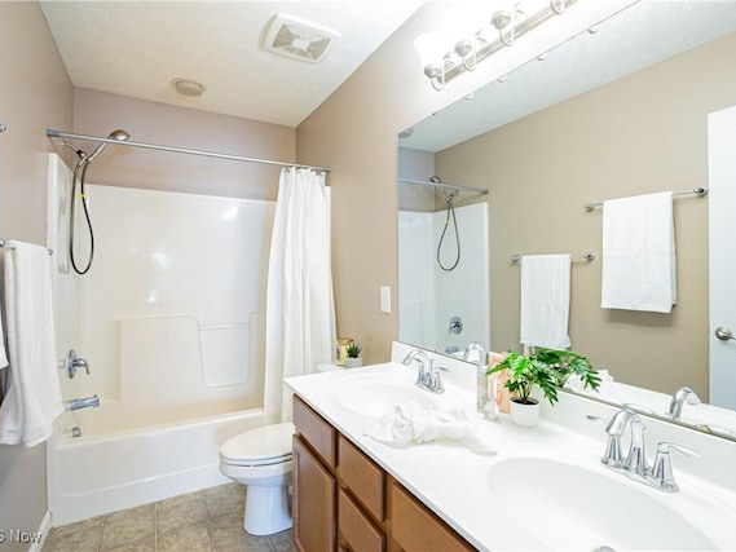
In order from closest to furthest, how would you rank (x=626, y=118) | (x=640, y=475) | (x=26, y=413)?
1. (x=640, y=475)
2. (x=626, y=118)
3. (x=26, y=413)

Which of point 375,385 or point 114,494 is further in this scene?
point 114,494

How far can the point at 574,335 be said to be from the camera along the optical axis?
111 centimetres

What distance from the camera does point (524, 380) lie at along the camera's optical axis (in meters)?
1.09

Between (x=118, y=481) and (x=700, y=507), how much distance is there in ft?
8.29

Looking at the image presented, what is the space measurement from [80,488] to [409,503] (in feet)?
6.81

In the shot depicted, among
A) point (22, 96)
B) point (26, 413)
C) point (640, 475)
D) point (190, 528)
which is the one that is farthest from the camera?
point (190, 528)

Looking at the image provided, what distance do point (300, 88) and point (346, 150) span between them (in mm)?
571

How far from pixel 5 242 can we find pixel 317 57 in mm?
1671

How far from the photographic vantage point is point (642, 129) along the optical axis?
3.06 feet

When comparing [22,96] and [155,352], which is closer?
[22,96]

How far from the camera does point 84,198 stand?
8.29 feet

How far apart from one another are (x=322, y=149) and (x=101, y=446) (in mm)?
2224

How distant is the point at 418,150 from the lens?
1.75 metres

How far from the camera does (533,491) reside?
868 millimetres

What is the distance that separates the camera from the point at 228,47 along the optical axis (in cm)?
207

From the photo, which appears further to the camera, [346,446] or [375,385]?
[375,385]

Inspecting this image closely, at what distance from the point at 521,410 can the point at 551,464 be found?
0.67 ft

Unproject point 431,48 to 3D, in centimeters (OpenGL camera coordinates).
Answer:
(26, 92, -151)

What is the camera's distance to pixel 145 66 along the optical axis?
7.55 feet

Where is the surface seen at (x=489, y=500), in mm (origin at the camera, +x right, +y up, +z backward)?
(243, -447, -739)

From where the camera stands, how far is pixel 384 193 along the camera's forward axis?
1.99 meters

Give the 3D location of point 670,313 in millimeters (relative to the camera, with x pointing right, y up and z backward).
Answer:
(743, -92, -893)
